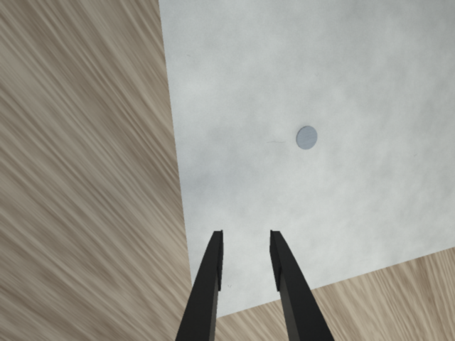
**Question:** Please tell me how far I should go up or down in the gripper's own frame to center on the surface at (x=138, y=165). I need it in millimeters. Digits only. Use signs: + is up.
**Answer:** 30

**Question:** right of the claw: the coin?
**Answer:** yes

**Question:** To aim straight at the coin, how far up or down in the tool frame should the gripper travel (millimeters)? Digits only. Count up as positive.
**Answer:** 43

